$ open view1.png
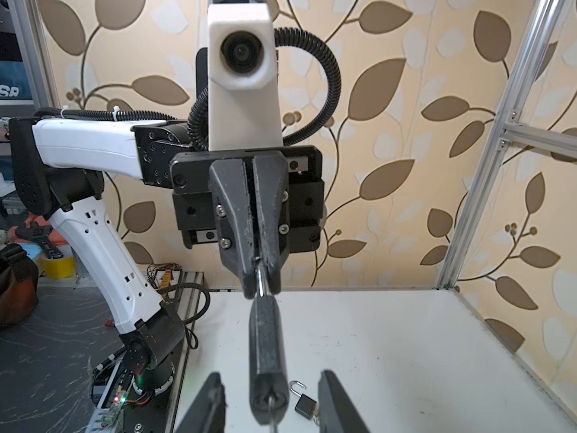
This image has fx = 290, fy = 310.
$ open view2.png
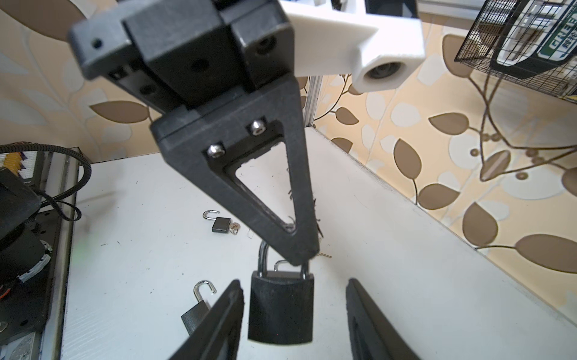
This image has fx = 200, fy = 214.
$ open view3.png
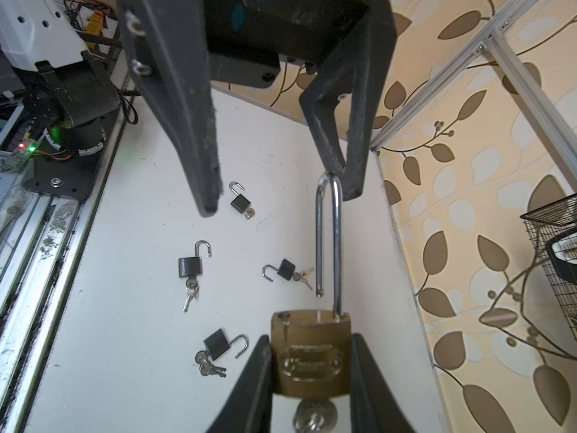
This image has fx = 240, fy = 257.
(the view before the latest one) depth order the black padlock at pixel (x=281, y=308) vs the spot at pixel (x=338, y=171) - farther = spot at pixel (x=338, y=171)
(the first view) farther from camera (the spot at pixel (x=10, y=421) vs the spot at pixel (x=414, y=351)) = spot at pixel (x=414, y=351)
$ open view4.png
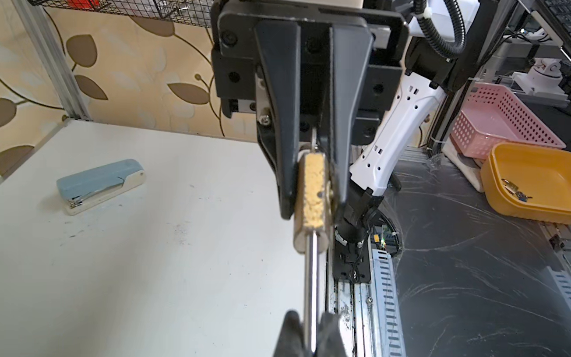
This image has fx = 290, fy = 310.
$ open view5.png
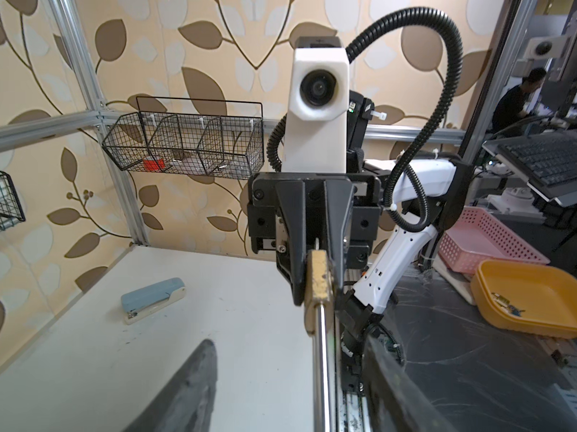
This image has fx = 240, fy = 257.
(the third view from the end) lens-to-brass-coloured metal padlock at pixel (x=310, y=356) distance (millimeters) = 85
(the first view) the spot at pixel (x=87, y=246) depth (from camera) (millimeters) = 398
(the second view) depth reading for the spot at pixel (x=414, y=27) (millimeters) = 99
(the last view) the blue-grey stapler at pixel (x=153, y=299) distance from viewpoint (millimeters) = 626
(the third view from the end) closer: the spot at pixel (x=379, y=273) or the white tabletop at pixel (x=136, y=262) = white tabletop at pixel (x=136, y=262)
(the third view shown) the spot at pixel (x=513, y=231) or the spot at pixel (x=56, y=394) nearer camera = spot at pixel (x=56, y=394)
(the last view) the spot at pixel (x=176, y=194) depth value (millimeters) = 834
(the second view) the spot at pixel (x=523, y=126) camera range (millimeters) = 399
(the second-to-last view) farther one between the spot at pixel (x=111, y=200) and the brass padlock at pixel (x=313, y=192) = spot at pixel (x=111, y=200)
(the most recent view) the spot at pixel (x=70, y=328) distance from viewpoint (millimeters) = 603
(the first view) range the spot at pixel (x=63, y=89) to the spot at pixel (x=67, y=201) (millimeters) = 354
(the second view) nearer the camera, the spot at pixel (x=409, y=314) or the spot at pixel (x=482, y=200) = spot at pixel (x=409, y=314)
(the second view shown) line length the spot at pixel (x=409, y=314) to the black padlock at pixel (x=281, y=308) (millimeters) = 355
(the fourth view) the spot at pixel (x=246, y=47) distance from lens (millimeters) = 140
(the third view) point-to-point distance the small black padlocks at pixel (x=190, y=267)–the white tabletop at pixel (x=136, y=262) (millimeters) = 76
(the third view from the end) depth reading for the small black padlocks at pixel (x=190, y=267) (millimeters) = 417
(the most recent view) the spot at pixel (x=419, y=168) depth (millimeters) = 374
